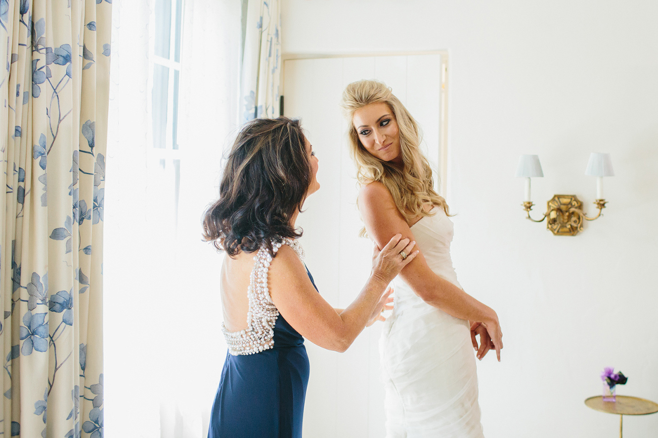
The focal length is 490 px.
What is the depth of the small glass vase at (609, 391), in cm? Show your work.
Opposite edges: (605, 381), (605, 401)
Real size ≈ 9.4 cm
Size in pixels = 401 - 381 = 20 px
Depth = focal length · real size / size in pixels = 490 · 9.4 / 20 = 230.3 cm
